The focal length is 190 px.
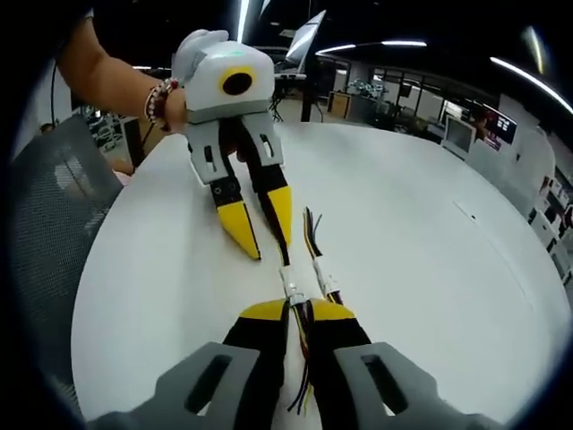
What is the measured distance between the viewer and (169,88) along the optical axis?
0.142 meters

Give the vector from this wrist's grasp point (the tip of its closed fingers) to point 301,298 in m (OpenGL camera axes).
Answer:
(-0.006, -0.003, 0.000)

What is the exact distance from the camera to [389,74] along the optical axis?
375.1 centimetres

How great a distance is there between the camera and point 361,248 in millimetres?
171

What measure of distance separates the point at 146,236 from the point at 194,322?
112mm

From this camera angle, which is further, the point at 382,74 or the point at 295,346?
the point at 382,74

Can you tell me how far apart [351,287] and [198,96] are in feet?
0.628

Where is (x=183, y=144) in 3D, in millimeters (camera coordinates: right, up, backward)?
(-252, 167, -356)

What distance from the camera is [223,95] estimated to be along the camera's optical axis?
0.116 metres

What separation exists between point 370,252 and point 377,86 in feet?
18.733

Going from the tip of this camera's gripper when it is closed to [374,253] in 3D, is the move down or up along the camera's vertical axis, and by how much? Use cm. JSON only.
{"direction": "up", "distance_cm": 2.2}

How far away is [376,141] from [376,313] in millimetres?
493

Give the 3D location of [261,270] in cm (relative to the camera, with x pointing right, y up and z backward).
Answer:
(-2.5, -4.2, -14.5)

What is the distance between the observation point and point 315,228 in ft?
0.610

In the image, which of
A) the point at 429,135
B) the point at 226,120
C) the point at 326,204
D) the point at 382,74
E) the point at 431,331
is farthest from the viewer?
the point at 382,74

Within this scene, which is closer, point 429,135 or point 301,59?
point 301,59

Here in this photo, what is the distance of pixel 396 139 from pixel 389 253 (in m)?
0.561

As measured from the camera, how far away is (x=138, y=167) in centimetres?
27.1

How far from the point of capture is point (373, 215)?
21.1 centimetres

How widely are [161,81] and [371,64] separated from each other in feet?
20.753

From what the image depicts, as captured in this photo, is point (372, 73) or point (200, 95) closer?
point (200, 95)

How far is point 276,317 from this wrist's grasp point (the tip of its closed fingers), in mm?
48

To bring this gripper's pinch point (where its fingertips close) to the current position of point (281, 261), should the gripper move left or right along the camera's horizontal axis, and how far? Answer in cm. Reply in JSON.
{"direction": "left", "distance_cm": 2.1}

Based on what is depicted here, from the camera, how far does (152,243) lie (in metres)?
0.150

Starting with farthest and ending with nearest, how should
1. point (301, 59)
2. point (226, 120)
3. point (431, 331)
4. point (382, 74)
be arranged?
1. point (382, 74)
2. point (301, 59)
3. point (226, 120)
4. point (431, 331)

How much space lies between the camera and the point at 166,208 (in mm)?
191

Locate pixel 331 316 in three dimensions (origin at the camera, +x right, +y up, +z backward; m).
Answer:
(0.019, -0.049, -0.083)
